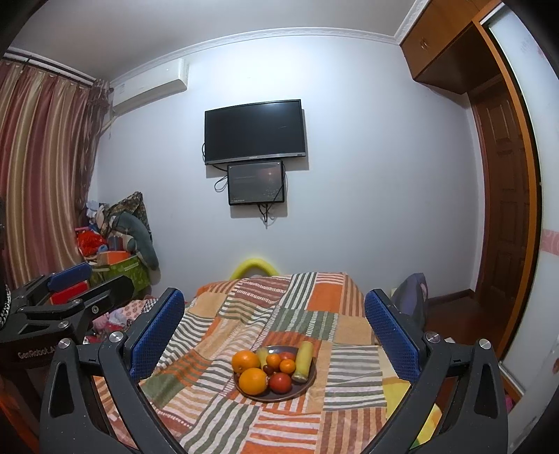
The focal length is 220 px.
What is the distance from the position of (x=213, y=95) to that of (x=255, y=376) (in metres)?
1.821

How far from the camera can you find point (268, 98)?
141.6 cm

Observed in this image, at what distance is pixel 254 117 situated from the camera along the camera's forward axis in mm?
1382

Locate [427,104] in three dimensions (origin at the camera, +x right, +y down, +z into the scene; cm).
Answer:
(132.3, -109.6, 125.7)

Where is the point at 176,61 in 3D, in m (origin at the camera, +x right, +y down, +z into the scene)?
(-0.823, -1.454, 1.278)

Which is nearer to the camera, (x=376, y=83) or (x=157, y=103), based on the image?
(x=376, y=83)

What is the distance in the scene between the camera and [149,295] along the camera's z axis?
1.693 meters

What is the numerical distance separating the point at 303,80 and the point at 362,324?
1654 mm

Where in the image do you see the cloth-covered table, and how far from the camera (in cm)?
[314, 300], 74.8 cm

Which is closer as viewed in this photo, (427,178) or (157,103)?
(427,178)

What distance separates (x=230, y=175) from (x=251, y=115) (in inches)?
18.51

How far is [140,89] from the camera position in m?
1.348

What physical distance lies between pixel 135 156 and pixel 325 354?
2.023 meters

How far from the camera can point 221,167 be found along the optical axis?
1526 millimetres

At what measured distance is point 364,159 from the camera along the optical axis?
1.411 meters

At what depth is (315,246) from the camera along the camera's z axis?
1.539 metres

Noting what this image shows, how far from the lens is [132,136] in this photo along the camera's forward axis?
1563 mm
